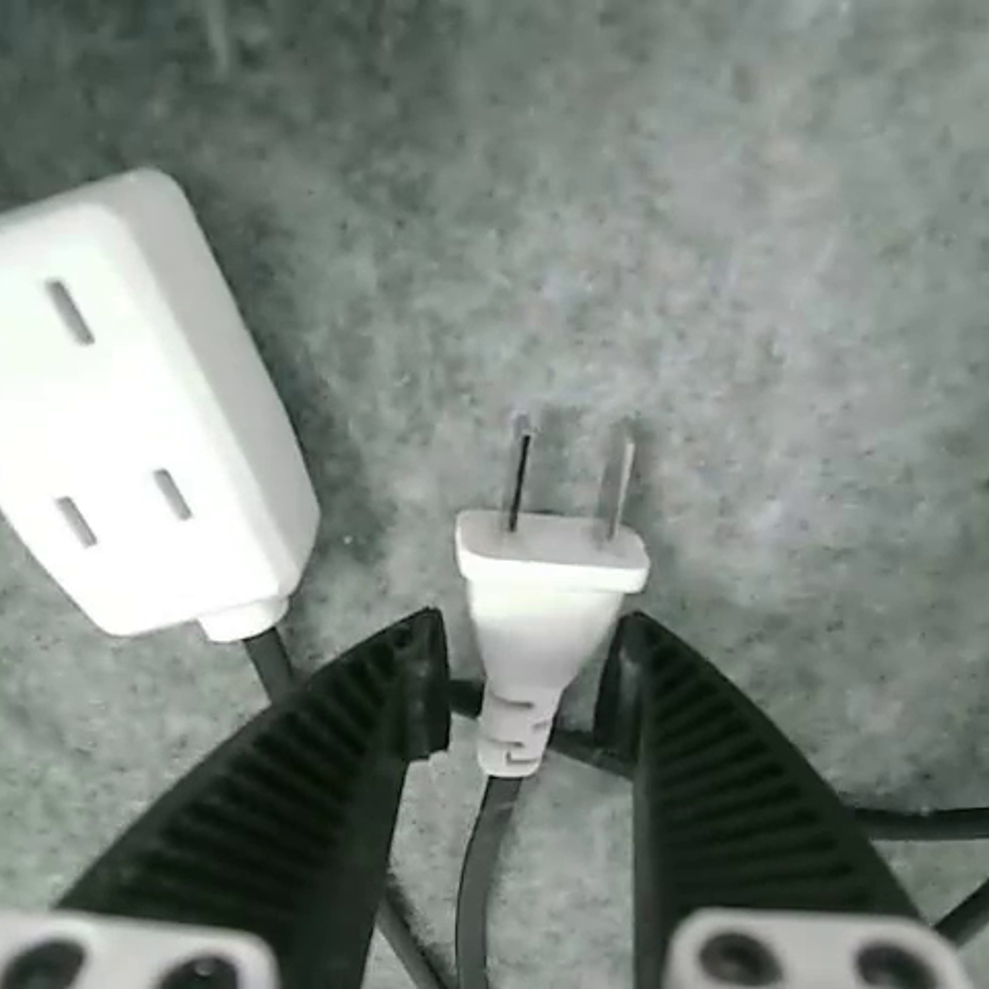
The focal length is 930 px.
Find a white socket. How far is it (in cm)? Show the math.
Pixel: (99, 402)
Opposite edges: (7, 213), (195, 618)
Apparent size = sqrt((195 - 7)^2 + (618 - 213)^2) = 447 px
Real size ≈ 4.9 cm
Depth = focal length * real size / apparent size = 930 * 4.9 / 447 = 10.2 cm
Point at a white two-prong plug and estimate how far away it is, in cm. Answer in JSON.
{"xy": [549, 580], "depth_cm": 11.6}
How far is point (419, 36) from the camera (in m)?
0.10
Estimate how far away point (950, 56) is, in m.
0.10
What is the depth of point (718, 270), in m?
0.11
